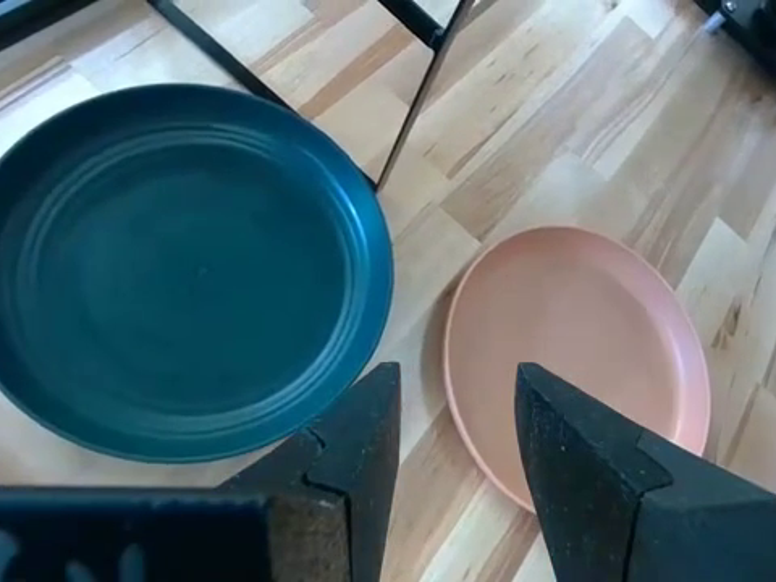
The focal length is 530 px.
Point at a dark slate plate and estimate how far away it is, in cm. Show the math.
Position in the image: (170, 269)
Endpoints: (173, 84), (173, 461)
Span in the image = 461 − 84 = 377 px
Actual span ≈ 19.4 cm
Depth = focal length × actual span / span in the image = 530 × 19.4 / 377 = 27.3 cm
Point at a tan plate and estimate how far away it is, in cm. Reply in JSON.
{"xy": [577, 348], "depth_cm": 34.7}
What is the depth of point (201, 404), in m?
0.255
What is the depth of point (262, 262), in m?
0.290
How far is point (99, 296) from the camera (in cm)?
25.9
